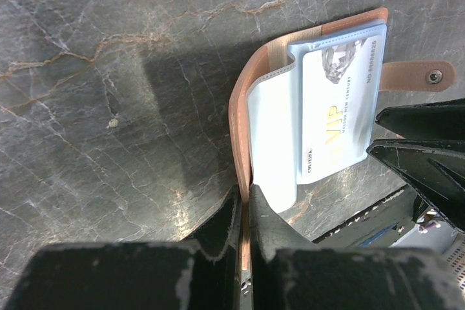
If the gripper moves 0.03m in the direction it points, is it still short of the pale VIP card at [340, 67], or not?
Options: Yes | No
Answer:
Yes
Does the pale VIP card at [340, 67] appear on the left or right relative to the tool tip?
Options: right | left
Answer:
right
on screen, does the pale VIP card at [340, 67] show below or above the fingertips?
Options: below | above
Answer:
above
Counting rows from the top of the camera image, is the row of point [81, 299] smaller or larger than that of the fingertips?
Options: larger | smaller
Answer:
larger
